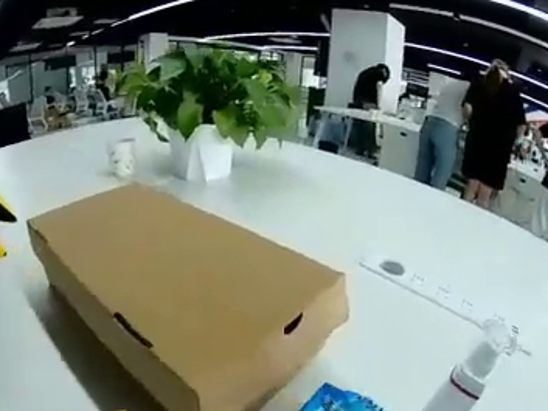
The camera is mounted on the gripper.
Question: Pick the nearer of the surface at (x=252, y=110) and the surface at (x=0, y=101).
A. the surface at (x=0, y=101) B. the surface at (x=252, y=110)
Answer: B.

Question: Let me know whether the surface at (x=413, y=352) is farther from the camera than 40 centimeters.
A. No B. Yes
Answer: A.

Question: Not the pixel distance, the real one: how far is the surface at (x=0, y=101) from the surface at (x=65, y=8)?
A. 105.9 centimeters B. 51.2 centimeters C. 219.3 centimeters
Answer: C.

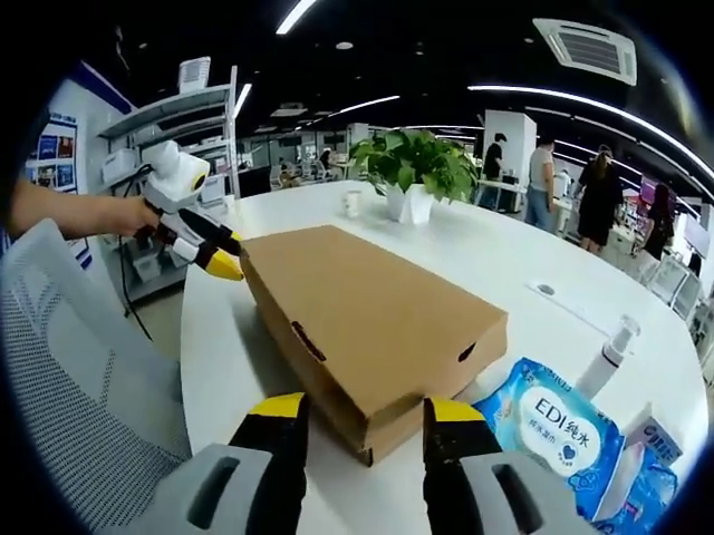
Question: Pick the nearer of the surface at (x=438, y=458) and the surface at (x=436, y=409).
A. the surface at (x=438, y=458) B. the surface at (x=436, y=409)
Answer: A.

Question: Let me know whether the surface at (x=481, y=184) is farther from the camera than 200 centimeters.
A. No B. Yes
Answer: B.

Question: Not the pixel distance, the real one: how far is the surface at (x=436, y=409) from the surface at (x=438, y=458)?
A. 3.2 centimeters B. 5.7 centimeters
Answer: A.

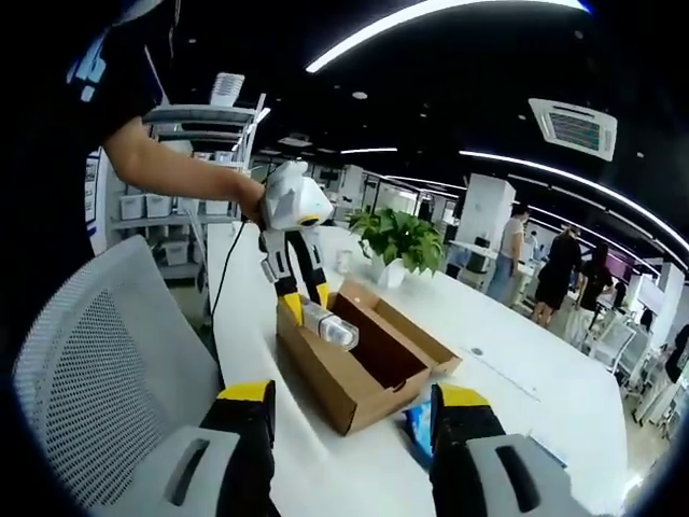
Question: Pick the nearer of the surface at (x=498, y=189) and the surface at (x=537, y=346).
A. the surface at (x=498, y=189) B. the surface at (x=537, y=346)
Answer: B.

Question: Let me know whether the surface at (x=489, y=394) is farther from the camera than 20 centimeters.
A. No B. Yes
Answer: B.

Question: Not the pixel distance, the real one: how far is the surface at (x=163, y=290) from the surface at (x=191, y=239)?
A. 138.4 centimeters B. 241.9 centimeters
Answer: B.

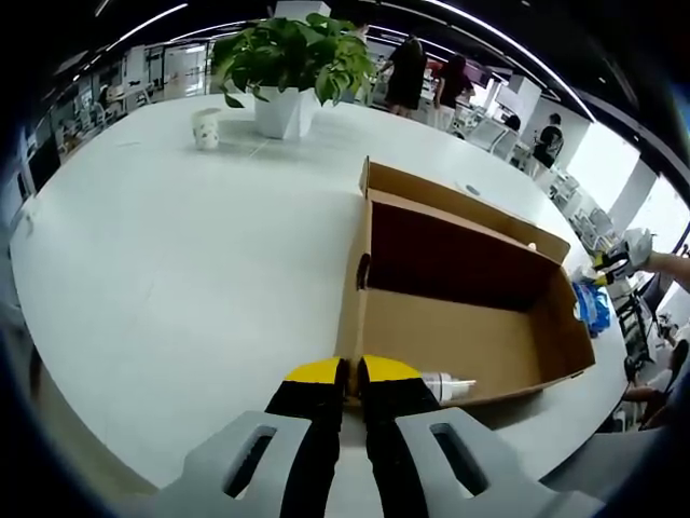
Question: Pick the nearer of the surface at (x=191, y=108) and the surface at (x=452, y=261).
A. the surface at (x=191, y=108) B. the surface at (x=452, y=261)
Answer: B.

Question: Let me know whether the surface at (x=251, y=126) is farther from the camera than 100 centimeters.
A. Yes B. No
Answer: B.

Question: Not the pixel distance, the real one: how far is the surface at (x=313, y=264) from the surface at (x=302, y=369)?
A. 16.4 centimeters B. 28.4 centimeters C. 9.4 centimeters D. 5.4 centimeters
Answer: A.

